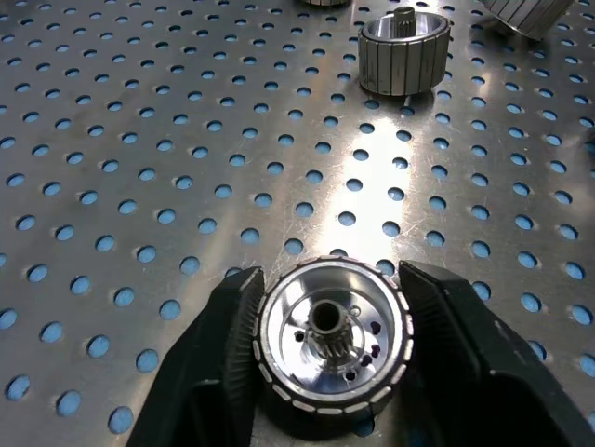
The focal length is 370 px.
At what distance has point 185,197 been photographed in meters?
0.133

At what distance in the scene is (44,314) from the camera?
109 mm

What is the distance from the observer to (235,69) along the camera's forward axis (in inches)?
7.03

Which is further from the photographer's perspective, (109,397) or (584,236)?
(584,236)

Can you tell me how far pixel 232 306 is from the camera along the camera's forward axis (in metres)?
0.085

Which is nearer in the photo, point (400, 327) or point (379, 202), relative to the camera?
point (400, 327)

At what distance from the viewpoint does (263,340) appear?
3.42 inches

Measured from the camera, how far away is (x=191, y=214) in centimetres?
12.9

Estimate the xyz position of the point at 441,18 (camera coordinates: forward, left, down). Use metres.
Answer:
(0.153, -0.061, -0.088)

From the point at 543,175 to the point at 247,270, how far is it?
117mm

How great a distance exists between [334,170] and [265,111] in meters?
0.047

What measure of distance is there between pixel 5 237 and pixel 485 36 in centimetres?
23.6

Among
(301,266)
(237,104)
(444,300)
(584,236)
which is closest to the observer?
(444,300)

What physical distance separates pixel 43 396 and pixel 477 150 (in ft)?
0.554

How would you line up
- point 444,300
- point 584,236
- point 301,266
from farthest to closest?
point 584,236 > point 301,266 > point 444,300

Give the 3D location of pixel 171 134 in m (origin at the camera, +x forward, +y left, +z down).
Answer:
(0.152, 0.053, -0.038)

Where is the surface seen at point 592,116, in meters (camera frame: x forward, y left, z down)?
(0.158, -0.129, -0.047)

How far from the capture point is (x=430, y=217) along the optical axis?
0.421ft

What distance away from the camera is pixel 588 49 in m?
0.185

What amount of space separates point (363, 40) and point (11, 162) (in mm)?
152

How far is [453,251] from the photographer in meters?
0.120

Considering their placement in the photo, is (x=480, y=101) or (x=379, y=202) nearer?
(x=379, y=202)

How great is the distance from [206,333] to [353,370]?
0.034m
